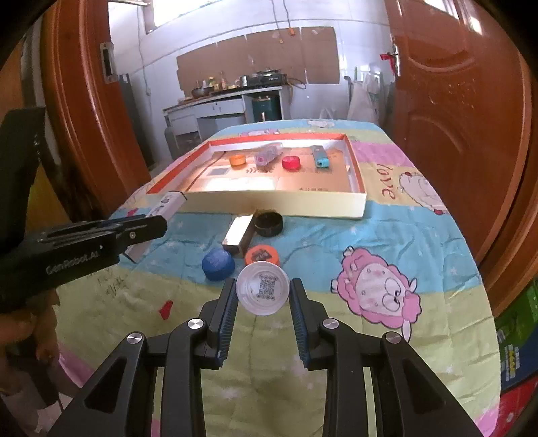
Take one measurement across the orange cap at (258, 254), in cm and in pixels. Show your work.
Real size ~ 2.8 cm
Edge pixels: (245, 254), (278, 255)
Size in pixels = sqrt((278 - 245)**2 + (255 - 254)**2) = 33 px
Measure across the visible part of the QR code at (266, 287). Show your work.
Real size ~ 1.3 cm
Edge pixels: (265, 298), (268, 275)
Size in pixels = sqrt((268 - 265)**2 + (298 - 275)**2) = 23 px
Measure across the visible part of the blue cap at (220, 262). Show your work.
Real size ~ 2.9 cm
Edge pixels: (203, 271), (232, 257)
Size in pixels = sqrt((232 - 203)**2 + (271 - 257)**2) = 32 px
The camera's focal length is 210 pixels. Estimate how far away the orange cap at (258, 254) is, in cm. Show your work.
Depth = focal length * real size / size in pixels = 210 * 2.8 / 33 = 17.8 cm
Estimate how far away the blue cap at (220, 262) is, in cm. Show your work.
Depth = focal length * real size / size in pixels = 210 * 2.9 / 32 = 19.0 cm
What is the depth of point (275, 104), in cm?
155.9
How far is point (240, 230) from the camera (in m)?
0.201
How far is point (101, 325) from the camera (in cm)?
14.6
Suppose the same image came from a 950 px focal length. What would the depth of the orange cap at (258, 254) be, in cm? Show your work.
Depth = focal length * real size / size in pixels = 950 * 2.8 / 33 = 80.6 cm
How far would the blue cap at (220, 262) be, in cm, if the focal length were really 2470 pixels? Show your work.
Depth = focal length * real size / size in pixels = 2470 * 2.9 / 32 = 223.8 cm
